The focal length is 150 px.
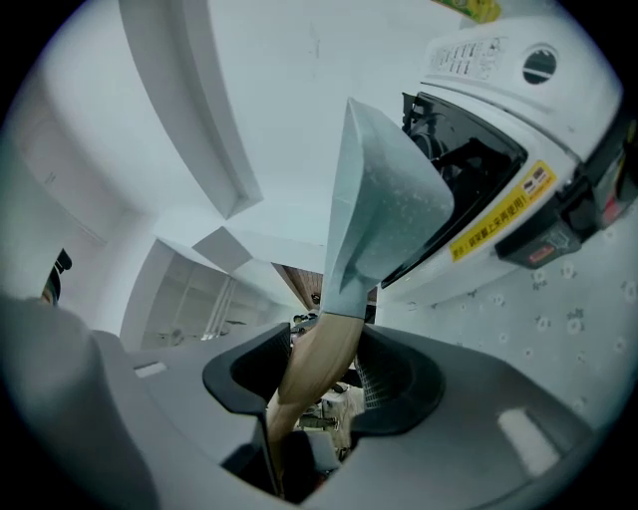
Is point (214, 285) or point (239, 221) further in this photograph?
point (214, 285)

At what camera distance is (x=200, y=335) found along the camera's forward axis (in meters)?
2.420

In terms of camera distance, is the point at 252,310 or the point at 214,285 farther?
the point at 252,310

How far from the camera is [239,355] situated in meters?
0.059

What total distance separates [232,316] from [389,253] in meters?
4.153

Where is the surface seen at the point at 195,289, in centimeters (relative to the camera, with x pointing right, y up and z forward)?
(-228.5, -66.5, 225.4)

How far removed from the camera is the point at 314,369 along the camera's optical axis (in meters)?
0.075

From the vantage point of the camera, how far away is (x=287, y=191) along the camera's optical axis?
0.632 m

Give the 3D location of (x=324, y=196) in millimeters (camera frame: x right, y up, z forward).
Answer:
(14, 236, 608)

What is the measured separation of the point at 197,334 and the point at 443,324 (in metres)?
3.783

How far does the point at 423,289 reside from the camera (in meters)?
0.143

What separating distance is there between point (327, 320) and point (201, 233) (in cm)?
83.2

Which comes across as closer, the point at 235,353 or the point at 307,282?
the point at 235,353

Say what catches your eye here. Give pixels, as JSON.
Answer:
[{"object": "frying pan", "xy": [384, 200]}, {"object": "stove", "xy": [498, 101]}]

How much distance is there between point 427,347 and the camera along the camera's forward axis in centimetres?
6.2

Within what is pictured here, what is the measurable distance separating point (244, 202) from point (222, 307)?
3.098 m

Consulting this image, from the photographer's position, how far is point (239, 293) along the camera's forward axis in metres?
3.349

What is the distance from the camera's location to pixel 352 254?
0.255ft
